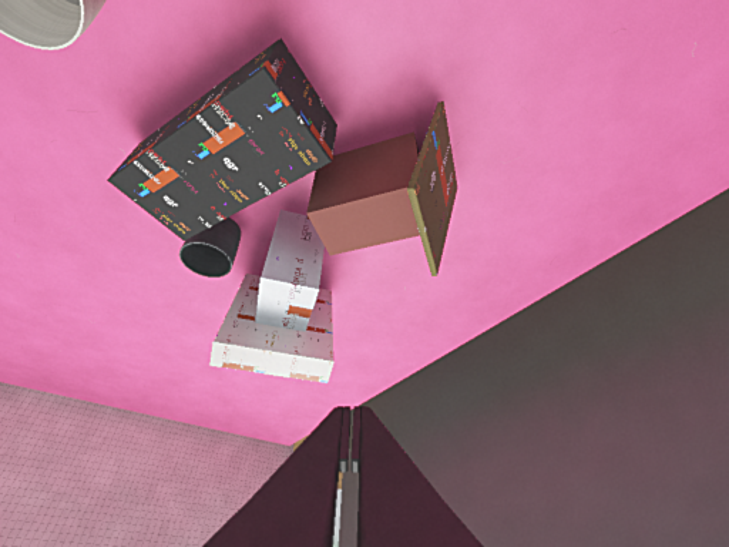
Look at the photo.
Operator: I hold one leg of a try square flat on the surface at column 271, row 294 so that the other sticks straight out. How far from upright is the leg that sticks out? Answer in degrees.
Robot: 0
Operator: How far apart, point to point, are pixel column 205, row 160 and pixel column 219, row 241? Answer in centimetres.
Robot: 10.5
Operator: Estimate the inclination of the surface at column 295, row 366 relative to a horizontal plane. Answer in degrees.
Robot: 23
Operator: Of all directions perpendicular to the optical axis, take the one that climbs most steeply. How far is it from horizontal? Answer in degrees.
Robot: 48
